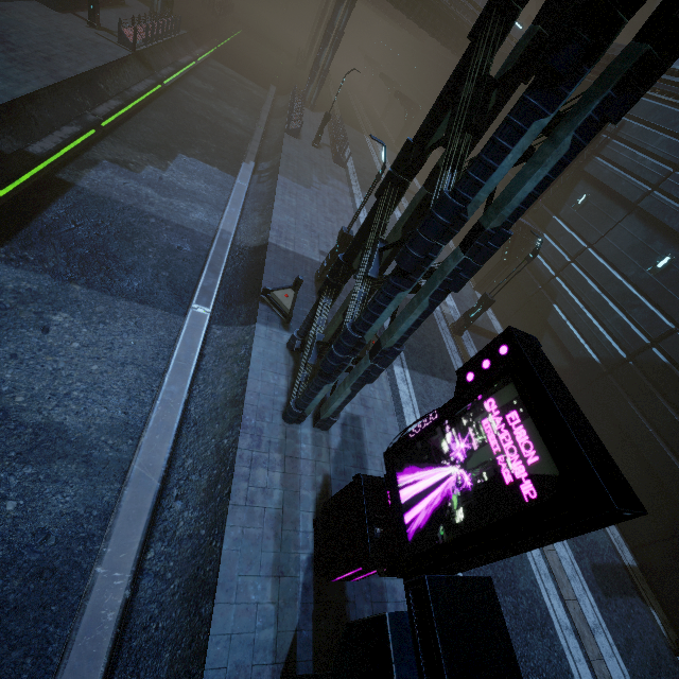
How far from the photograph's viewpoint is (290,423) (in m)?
9.03

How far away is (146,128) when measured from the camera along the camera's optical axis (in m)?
18.1

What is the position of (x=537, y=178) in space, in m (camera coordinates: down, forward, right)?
(-2.27, 4.80, 2.80)

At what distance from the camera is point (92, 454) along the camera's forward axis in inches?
296

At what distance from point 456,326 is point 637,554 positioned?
35.6 feet

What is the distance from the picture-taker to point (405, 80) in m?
48.3

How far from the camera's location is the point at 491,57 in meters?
5.85

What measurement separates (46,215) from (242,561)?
12303 mm

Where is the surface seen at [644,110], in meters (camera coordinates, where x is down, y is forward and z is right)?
(-11.12, 16.52, 14.84)

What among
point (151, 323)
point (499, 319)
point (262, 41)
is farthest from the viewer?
point (262, 41)

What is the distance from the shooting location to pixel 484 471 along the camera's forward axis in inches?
171

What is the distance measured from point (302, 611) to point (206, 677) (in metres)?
1.83

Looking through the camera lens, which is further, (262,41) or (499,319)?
(262,41)

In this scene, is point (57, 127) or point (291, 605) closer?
point (291, 605)

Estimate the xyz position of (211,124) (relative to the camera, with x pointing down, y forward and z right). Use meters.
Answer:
(-14.28, 22.56, -8.50)

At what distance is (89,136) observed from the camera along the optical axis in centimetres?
1484

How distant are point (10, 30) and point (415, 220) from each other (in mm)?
22038

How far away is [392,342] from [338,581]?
17.0 ft

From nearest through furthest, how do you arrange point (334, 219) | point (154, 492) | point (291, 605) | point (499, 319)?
point (291, 605)
point (154, 492)
point (334, 219)
point (499, 319)

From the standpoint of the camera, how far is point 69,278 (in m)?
10.1

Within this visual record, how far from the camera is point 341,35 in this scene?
97.7 feet

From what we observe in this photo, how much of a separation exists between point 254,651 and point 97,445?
532cm

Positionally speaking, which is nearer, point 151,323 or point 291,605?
point 291,605
